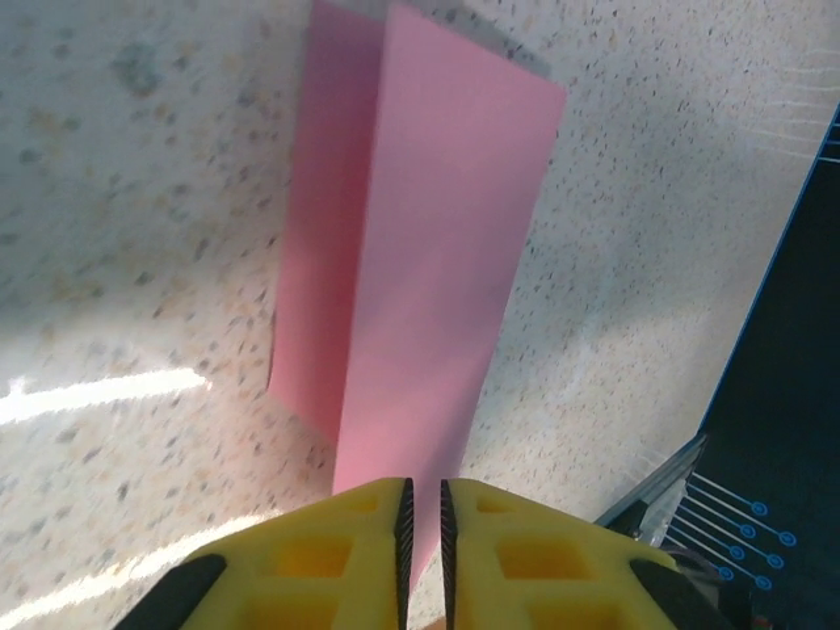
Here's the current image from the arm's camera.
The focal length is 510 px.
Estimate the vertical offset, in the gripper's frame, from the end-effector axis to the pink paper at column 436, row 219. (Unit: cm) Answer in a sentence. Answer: For the arm to point straight at the pink paper at column 436, row 219, its up/down shift in the gripper's frame is 3.0 cm up.
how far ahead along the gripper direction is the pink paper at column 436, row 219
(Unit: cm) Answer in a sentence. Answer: Along the gripper's pointing direction, the pink paper at column 436, row 219 lies ahead of the fingertips by 7.8 cm.
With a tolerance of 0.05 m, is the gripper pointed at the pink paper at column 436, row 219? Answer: Yes
